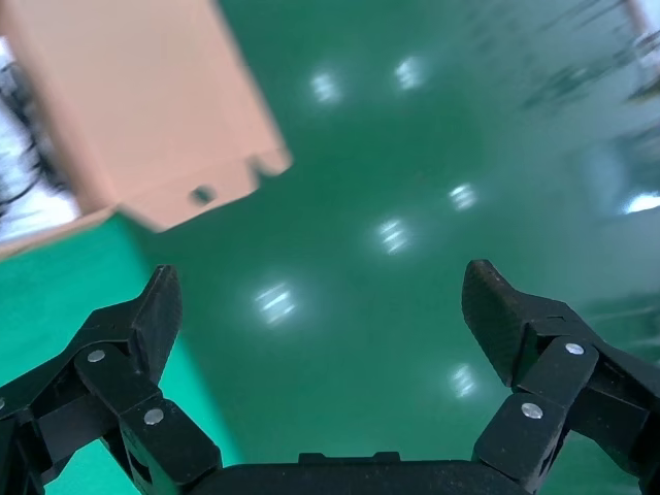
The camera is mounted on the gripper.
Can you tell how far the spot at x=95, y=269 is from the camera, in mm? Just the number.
445
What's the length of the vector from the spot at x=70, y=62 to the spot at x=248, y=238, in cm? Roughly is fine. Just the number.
28
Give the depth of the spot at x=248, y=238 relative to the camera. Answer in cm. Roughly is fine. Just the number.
58
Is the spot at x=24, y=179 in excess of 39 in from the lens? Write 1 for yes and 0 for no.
0
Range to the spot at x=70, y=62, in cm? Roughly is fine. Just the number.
42
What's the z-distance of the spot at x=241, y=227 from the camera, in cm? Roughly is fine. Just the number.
58
